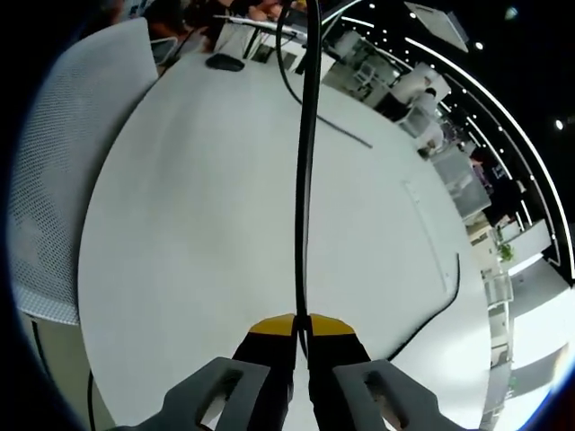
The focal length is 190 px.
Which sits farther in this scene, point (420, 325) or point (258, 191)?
point (420, 325)

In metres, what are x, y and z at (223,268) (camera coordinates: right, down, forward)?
(-0.061, 0.037, 0.148)

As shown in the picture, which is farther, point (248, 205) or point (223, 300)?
point (248, 205)

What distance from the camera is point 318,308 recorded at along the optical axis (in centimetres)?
17.0

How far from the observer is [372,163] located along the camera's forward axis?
375 mm

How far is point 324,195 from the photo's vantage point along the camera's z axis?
0.817 feet

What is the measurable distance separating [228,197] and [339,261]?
137 mm

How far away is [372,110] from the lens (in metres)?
0.67

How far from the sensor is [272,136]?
10.27 inches

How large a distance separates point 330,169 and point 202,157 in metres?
0.19

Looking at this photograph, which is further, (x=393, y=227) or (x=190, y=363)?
(x=393, y=227)

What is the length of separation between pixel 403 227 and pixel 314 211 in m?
0.20

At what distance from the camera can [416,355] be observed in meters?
0.19

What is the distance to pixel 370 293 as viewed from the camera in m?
0.21

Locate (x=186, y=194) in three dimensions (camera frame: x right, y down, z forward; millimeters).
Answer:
(-106, -28, 161)

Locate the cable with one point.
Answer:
(303, 179)

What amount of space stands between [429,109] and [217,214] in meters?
3.16

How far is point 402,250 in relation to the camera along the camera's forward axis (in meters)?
0.28
